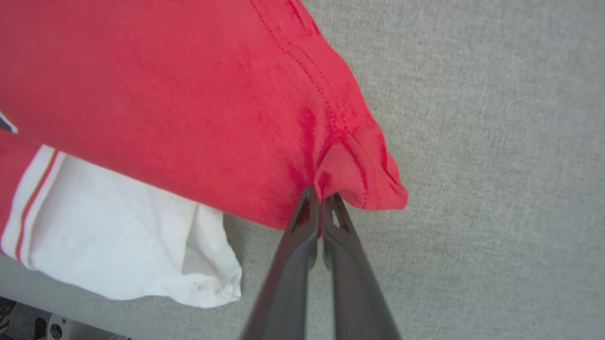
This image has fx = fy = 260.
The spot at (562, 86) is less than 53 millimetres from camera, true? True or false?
false
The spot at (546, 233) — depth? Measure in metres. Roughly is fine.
about 0.14 metres
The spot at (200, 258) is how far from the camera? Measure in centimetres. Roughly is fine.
about 14 centimetres
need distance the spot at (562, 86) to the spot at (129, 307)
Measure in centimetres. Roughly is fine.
about 29 centimetres
